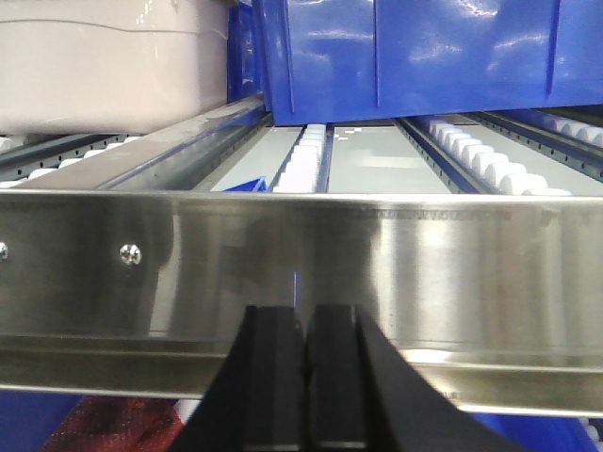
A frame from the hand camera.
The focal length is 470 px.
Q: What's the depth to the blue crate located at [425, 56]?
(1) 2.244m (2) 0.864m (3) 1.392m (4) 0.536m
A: 4
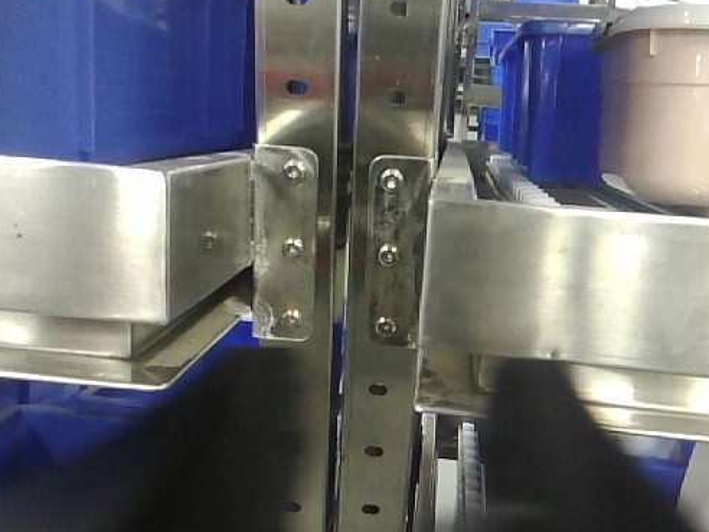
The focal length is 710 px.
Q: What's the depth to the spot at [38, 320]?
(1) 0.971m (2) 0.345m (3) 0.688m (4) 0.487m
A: 2
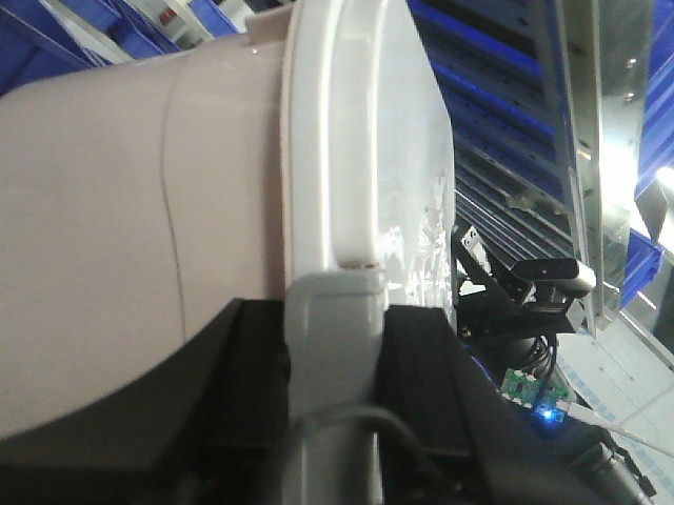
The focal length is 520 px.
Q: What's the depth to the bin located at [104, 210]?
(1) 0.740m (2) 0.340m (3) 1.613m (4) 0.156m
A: 4
